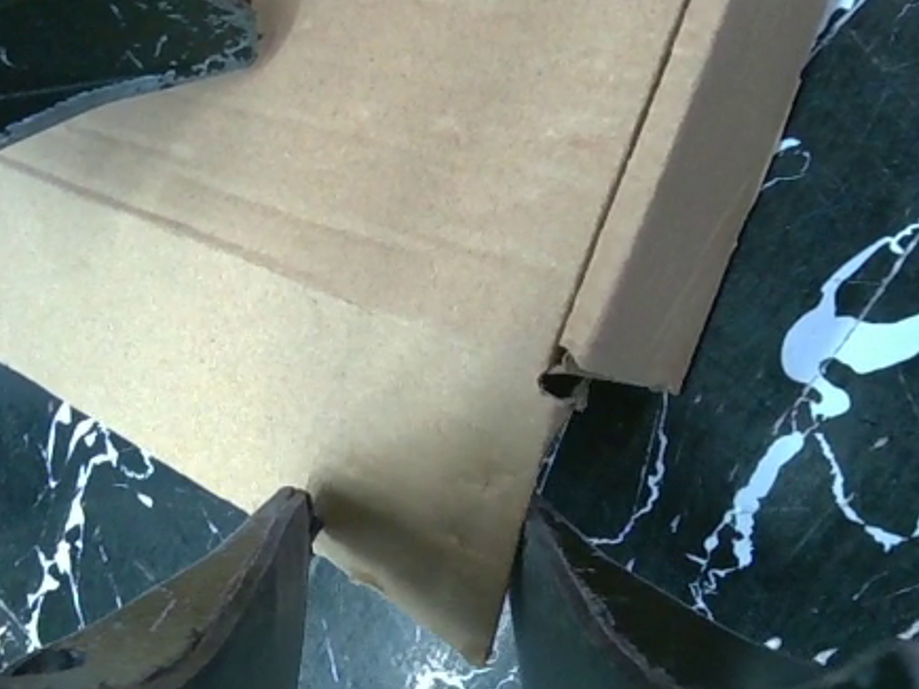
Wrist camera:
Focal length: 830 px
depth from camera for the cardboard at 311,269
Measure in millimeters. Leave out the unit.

141

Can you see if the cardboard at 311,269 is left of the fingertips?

yes

